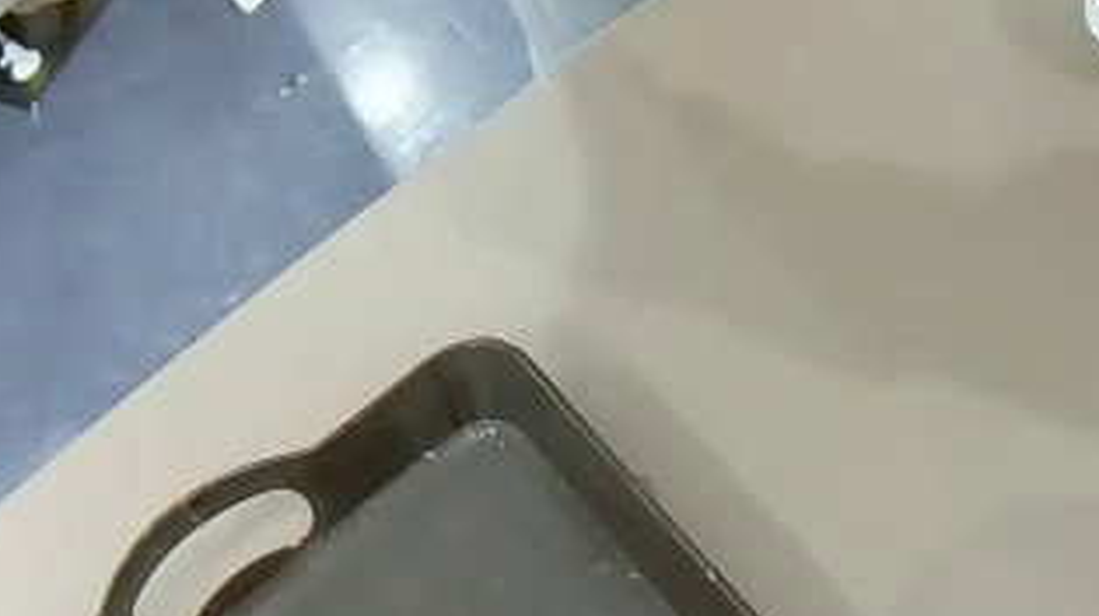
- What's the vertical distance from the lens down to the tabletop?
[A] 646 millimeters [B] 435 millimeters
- B
